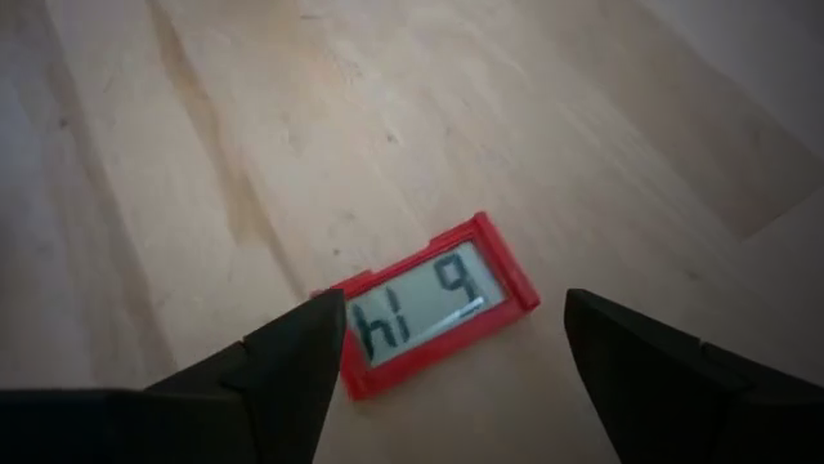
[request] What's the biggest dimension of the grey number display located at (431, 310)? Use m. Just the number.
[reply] 0.045
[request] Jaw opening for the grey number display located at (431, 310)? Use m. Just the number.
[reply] 0.021
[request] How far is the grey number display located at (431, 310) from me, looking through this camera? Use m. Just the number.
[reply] 0.127
